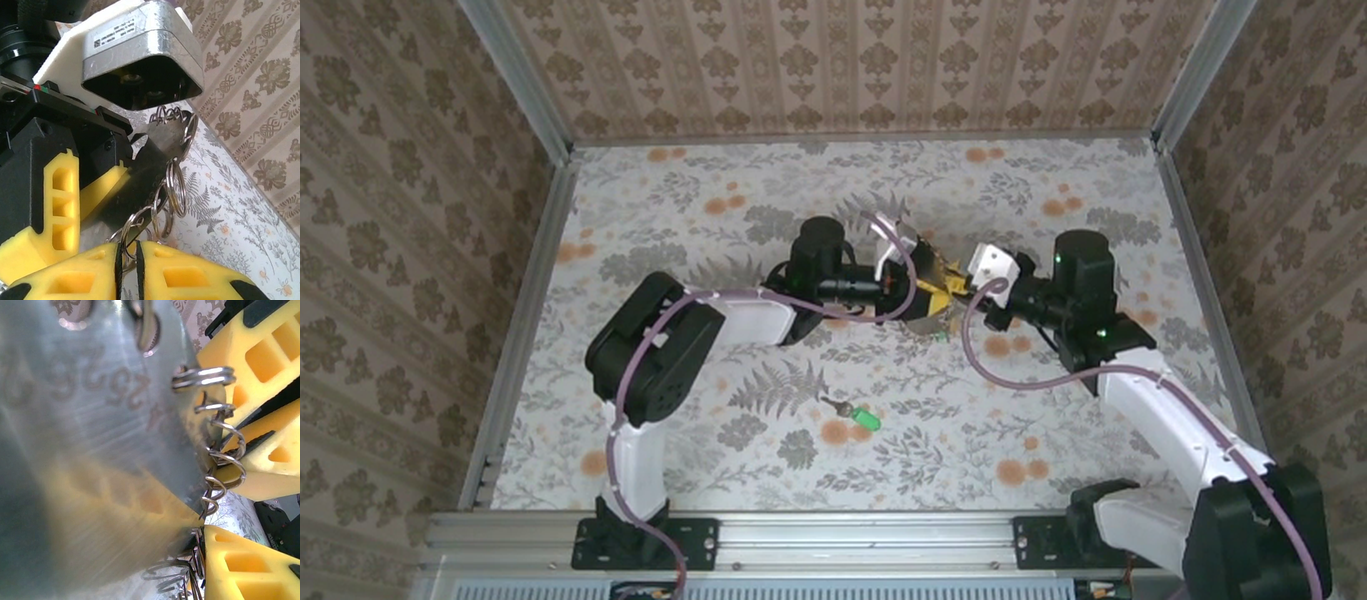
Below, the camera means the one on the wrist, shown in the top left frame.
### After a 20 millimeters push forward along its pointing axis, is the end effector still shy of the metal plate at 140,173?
Yes.

